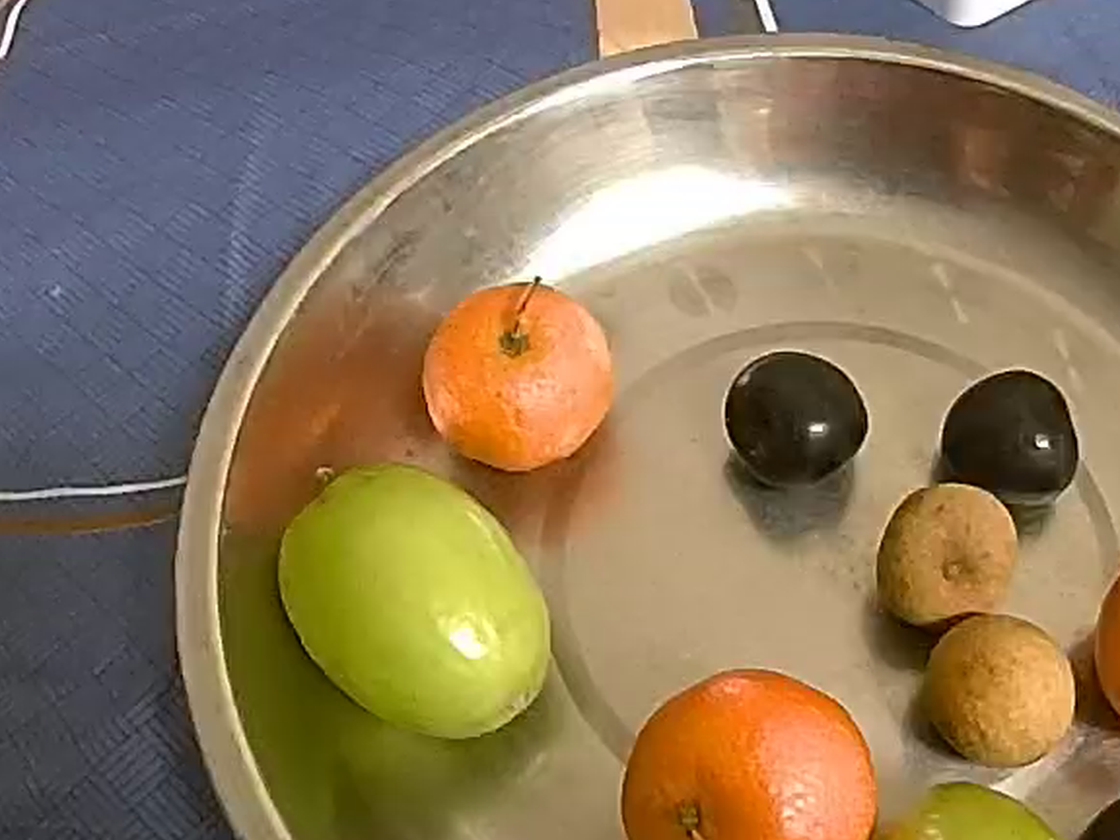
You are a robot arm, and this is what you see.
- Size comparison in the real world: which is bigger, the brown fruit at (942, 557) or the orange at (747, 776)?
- The orange.
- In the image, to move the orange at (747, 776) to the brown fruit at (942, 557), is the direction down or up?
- Up.
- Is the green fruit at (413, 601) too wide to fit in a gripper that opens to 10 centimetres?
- No.
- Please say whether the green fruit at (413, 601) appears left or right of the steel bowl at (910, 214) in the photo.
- Left.
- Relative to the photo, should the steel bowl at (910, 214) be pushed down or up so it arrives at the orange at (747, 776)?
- Down.
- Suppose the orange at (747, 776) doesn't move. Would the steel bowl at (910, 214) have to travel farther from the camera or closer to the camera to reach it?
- Closer.
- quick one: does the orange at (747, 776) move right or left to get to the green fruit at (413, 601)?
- Left.
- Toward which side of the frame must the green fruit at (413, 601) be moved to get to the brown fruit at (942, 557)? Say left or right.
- Right.
